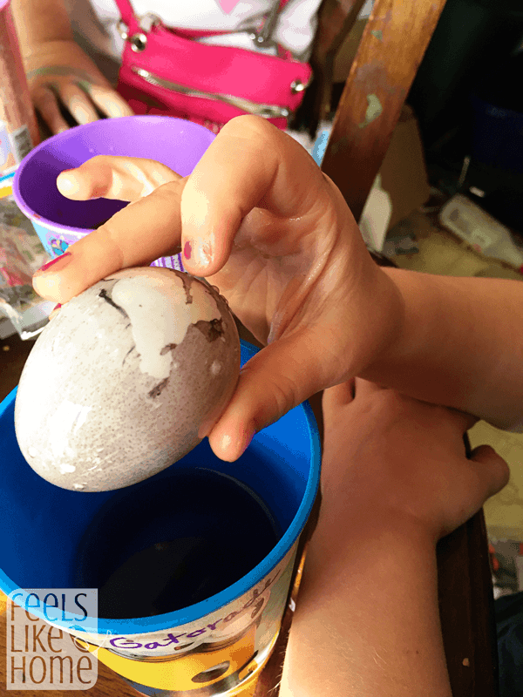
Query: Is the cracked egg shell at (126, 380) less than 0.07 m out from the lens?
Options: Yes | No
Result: No
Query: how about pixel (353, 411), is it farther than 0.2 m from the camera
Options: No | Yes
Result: Yes
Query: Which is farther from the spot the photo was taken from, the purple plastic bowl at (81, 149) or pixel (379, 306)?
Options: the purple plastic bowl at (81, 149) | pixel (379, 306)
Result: the purple plastic bowl at (81, 149)
